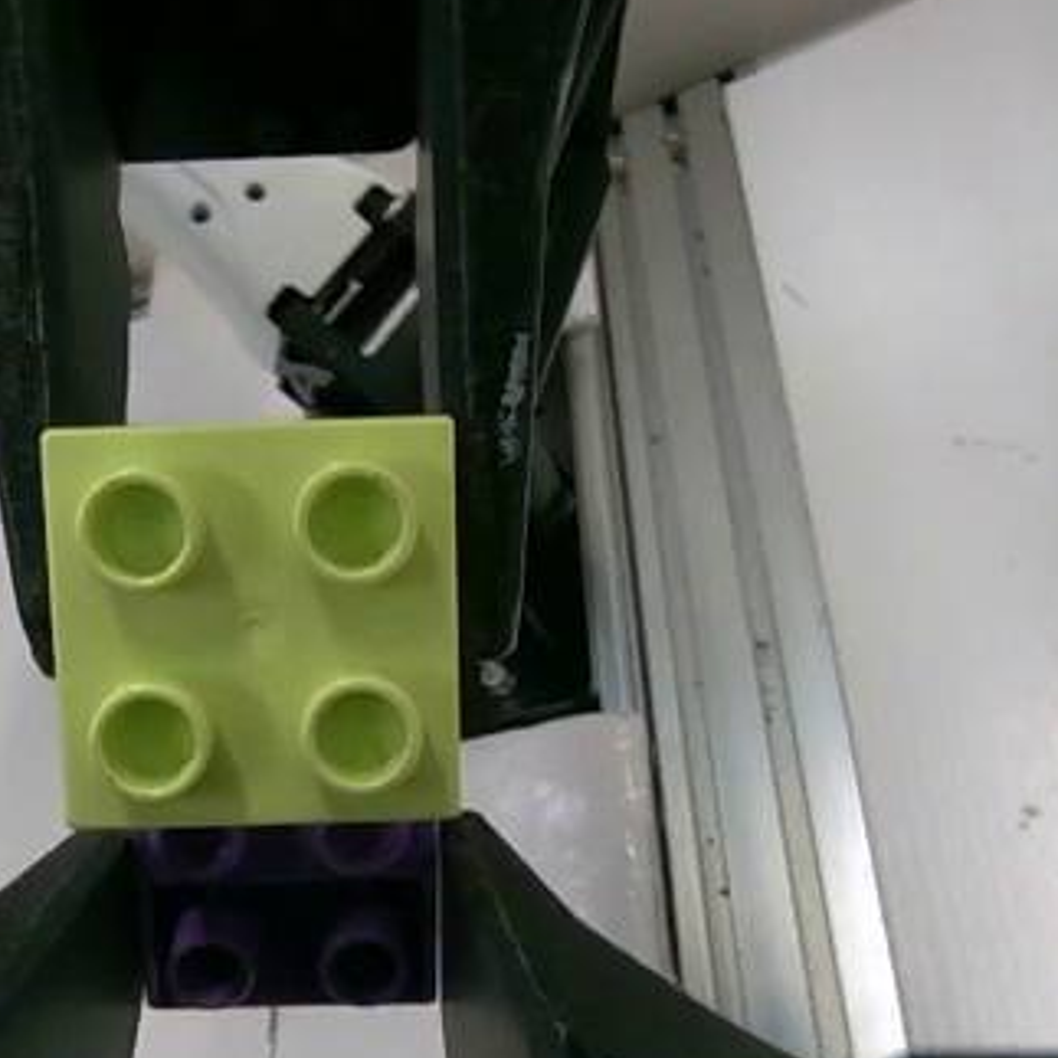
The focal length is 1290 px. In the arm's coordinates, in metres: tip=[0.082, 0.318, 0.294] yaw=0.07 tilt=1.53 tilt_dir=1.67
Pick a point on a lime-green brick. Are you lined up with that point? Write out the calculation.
Lime-green brick: at (250, 574)
Spot straight below the gripper: (289, 836)
Offset right in the picture: about 0.025 m, after correcting for the viewing angle (in raw pixels, the point is left of the landing spot)
Offset up in the picture: about -0.009 m, after correcting for the viewing angle (in raw pixels, the point is above the landing spot)
Picture right, in the arm's axes = (cos(yaw), sin(yaw)) = (cos(0.07), sin(0.07)) = (0.998, 0.070)
Picture up, in the arm's axes = (-sin(yaw), cos(yaw)) = (-0.070, 0.998)
Move = offset right * picture right + offset up * picture up = 0.025 * (0.998, 0.070) + (-0.009) * (-0.070, 0.998) = (0.026, -0.007) m
New position = tip + move = (0.082, 0.318) + (0.026, -0.007) = (0.108, 0.311) m
Distance to move = sqrt(0.026^2 + (-0.007)^2) = 0.027 m
Lined up (within 0.02 m)? 0.027 >= 0.02, so no
